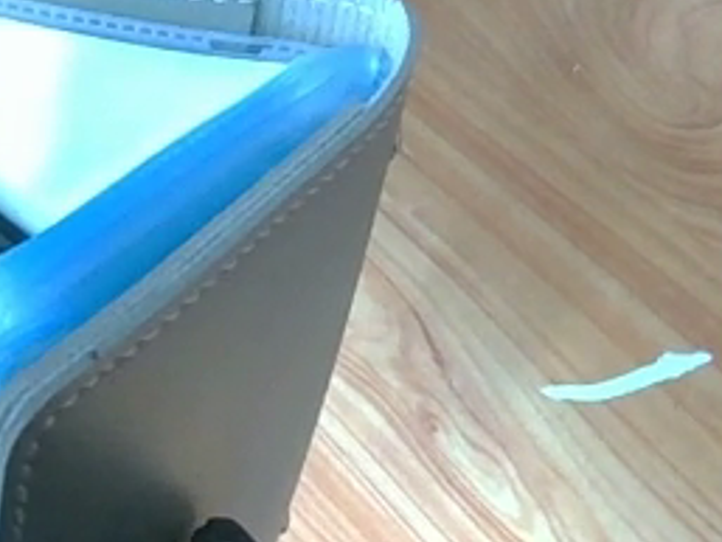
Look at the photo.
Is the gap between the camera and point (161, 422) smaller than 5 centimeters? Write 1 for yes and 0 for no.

0

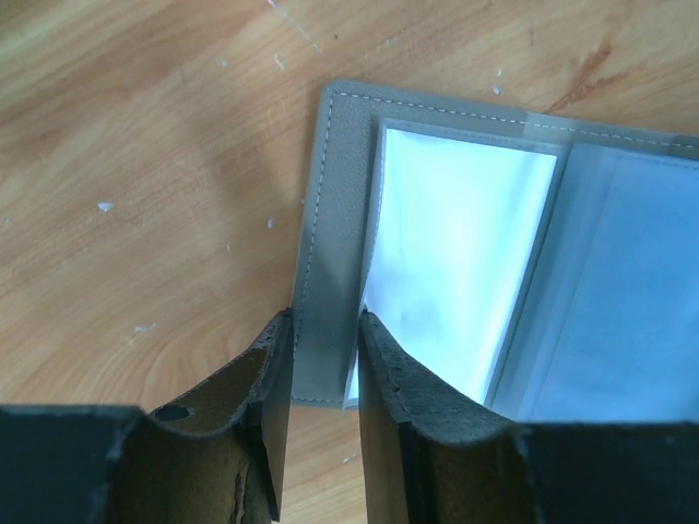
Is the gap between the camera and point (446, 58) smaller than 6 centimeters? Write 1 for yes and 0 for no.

0

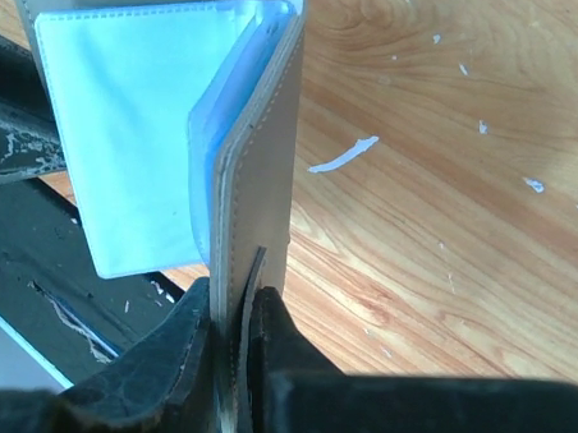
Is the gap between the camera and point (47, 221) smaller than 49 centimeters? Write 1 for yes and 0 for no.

1

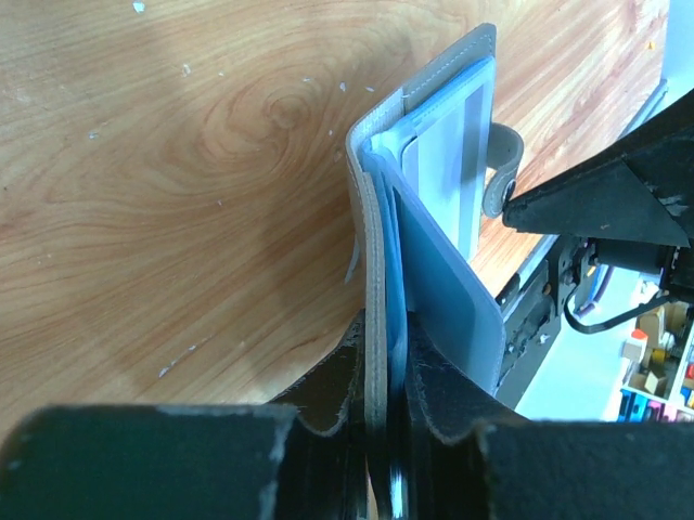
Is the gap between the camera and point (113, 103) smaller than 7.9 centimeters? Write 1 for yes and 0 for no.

0

